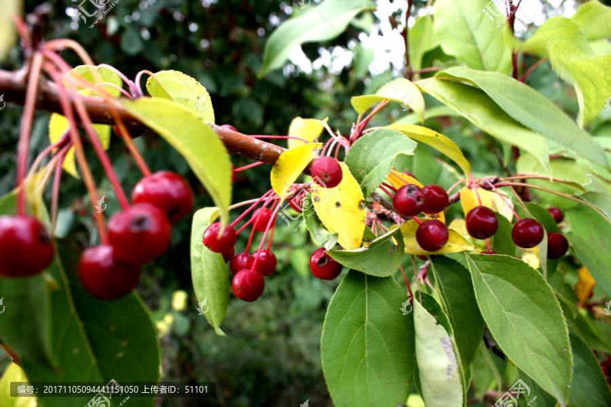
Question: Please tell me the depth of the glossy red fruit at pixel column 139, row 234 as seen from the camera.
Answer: roughly 0.09 meters

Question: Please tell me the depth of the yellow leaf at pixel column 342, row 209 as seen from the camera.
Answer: roughly 0.14 meters

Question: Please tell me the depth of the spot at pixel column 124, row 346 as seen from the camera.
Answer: roughly 0.11 meters

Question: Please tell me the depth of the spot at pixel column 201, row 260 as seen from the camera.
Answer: roughly 0.16 meters

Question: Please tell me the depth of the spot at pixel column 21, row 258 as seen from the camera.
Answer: roughly 0.08 meters

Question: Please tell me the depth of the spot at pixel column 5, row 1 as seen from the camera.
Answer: roughly 0.08 meters

